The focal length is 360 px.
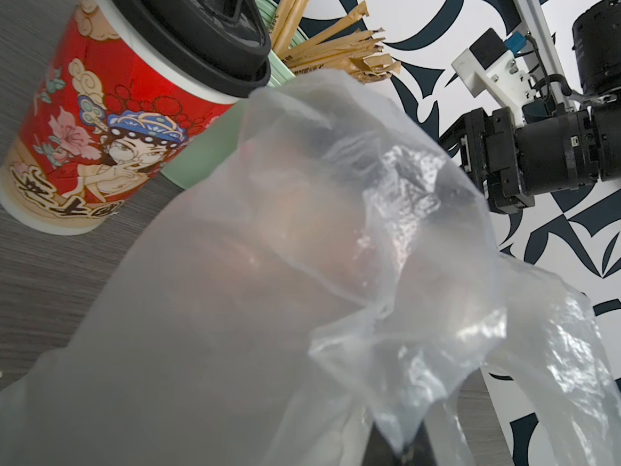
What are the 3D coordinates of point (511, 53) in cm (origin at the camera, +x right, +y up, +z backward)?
(17.1, 14.4, -27.3)

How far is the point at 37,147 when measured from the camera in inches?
9.06

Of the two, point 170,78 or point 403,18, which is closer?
point 170,78

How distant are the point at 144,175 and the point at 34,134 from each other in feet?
0.17

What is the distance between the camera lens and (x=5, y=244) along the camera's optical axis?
25.7 cm

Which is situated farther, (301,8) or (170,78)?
(301,8)

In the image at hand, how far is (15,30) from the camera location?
1.119ft

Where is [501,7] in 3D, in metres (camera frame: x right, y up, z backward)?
(0.322, 0.359, -0.546)

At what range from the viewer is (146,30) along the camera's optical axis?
17.0 cm

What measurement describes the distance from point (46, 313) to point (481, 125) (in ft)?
0.99

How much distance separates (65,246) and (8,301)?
0.150 ft

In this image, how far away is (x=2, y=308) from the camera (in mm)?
240

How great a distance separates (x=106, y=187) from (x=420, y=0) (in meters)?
0.53

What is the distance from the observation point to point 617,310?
57.3cm

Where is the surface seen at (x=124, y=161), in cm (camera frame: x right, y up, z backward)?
(-9.9, 3.8, -22.8)

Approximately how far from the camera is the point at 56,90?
20.7 cm

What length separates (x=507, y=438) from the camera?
653mm

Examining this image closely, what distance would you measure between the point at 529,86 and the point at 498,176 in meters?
0.09

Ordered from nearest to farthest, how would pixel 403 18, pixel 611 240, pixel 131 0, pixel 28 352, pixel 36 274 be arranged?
pixel 131 0
pixel 28 352
pixel 36 274
pixel 403 18
pixel 611 240

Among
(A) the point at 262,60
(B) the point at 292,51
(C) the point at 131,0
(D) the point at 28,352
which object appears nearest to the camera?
(C) the point at 131,0

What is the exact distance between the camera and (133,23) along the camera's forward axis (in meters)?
0.17

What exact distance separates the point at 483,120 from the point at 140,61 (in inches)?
8.33

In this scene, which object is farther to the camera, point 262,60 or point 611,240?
point 611,240
